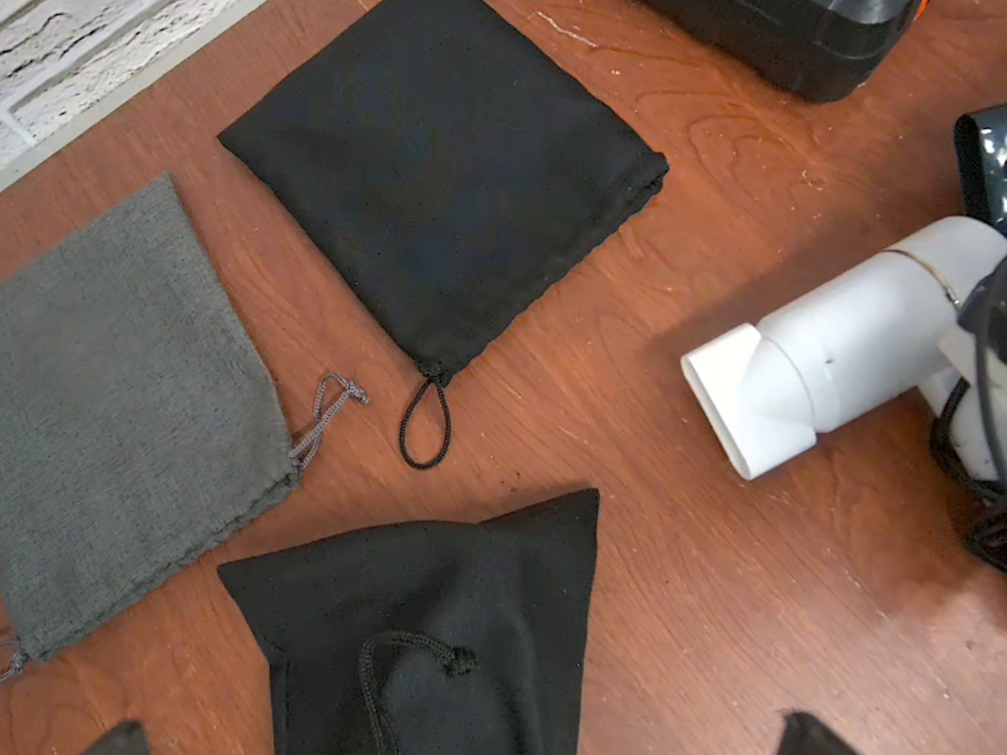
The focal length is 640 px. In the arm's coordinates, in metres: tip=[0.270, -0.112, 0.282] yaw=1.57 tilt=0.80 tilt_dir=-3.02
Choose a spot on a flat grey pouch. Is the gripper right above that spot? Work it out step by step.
Flat grey pouch: pixel (107, 413)
Going straight down, the gripper lands at: (529, 644)
Error right in the picture ≈ -0.266 m
Error up in the picture ≈ 0.127 m
Picture right, in the arm's axes = (cos(yaw), sin(yaw)) = (cos(1.57), sin(1.57)) = (0.001, 1.000)
Picture up, in the arm's axes = (-sin(yaw), cos(yaw)) = (-1.000, 0.001)
Move = error right × picture right + error up × picture up = -0.266 × (0.001, 1.000) + 0.127 × (-1.000, 0.001) = (-0.127, -0.266) m
Target = tip + move = (0.270, -0.112) + (-0.127, -0.266) = (0.143, -0.378) m
Distance to move = √((-0.127)² + (-0.266)²) = 0.295 m
Lined up (within 0.02 m)? 0.295 ≥ 0.02, so no
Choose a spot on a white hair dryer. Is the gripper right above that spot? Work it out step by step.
White hair dryer: pixel (842, 342)
Going straight down, the gripper lands at: (529, 644)
Error right in the picture ≈ 0.161 m
Error up in the picture ≈ 0.133 m
Picture right, in the arm's axes = (cos(yaw), sin(yaw)) = (cos(1.57), sin(1.57)) = (0.001, 1.000)
Picture up, in the arm's axes = (-sin(yaw), cos(yaw)) = (-1.000, 0.001)
Move = error right × picture right + error up × picture up = 0.161 × (0.001, 1.000) + 0.133 × (-1.000, 0.001) = (-0.133, 0.161) m
Target = tip + move = (0.270, -0.112) + (-0.133, 0.161) = (0.137, 0.049) m
Distance to move = √((-0.133)² + 0.161²) = 0.209 m
Lined up (within 0.02 m)? 0.209 ≥ 0.02, so no
